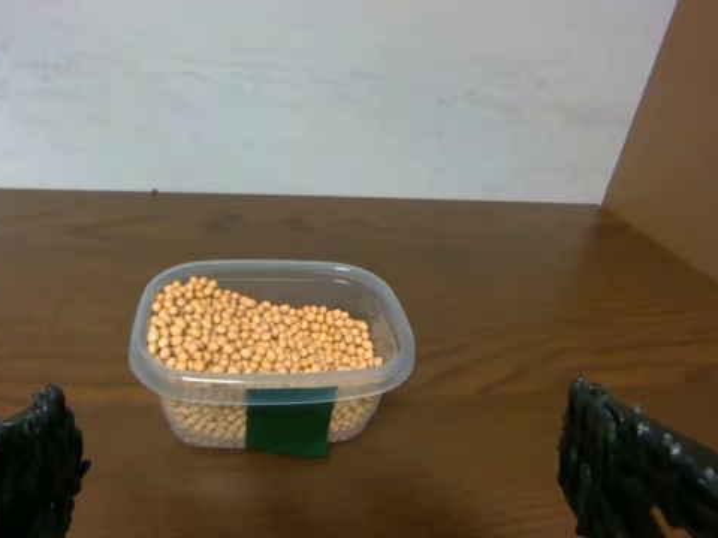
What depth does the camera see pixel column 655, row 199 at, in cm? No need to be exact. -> Approx. 65 centimetres.
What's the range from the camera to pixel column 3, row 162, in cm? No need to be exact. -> Approx. 50 centimetres.
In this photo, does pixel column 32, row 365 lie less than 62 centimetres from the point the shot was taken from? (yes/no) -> Yes.
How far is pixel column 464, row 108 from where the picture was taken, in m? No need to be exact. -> Approx. 0.62 metres.
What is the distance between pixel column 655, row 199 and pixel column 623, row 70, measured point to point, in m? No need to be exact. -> Approx. 0.17 metres.
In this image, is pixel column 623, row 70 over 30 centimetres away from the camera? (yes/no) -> Yes.
